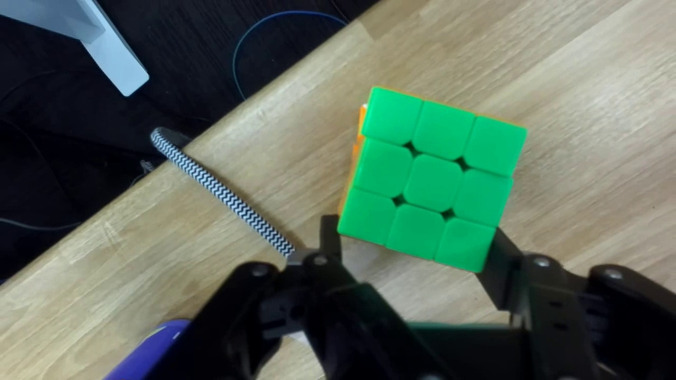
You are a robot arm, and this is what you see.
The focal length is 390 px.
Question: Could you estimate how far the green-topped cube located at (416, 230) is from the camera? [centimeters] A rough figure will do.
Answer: Approximately 15 centimetres

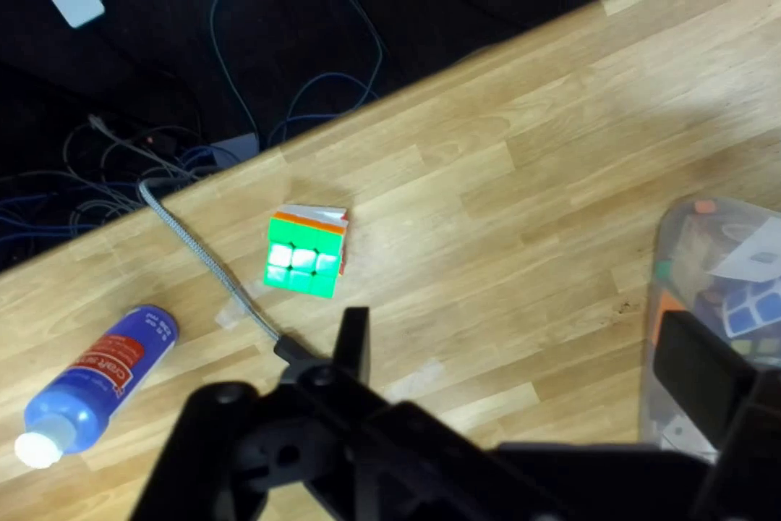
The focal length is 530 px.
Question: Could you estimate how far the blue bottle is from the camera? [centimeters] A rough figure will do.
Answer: Approximately 36 centimetres

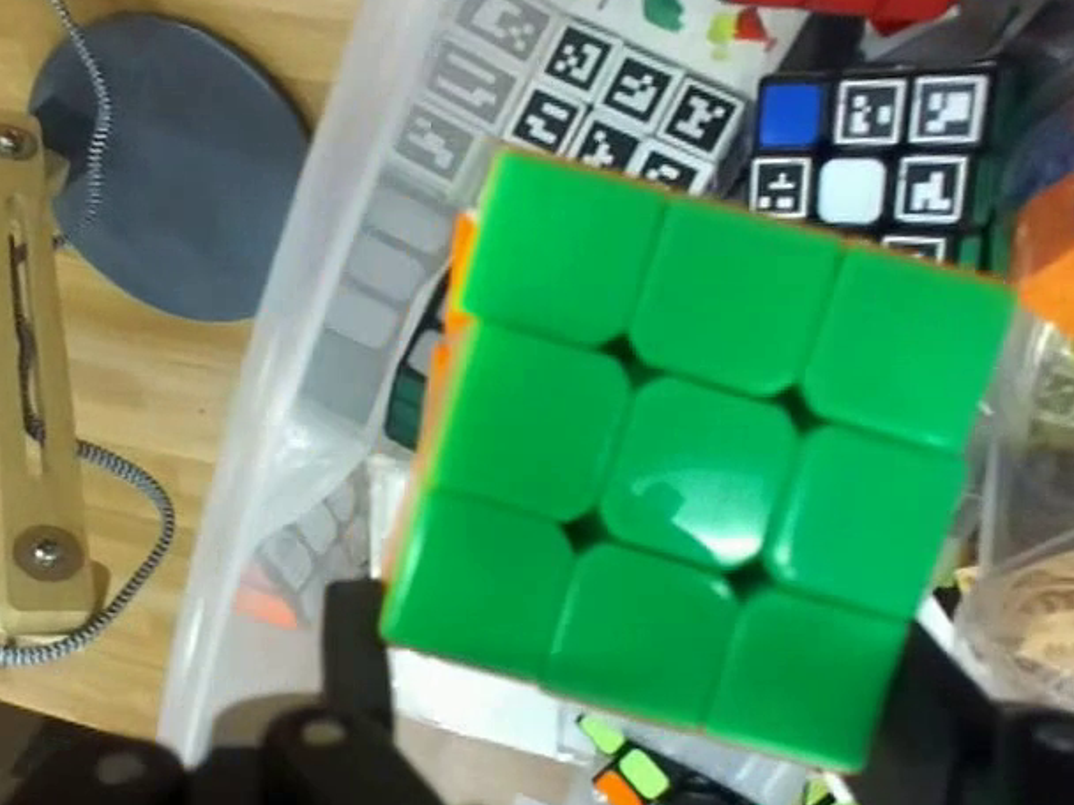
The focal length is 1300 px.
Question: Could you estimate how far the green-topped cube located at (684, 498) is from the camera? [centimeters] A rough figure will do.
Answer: Approximately 15 centimetres

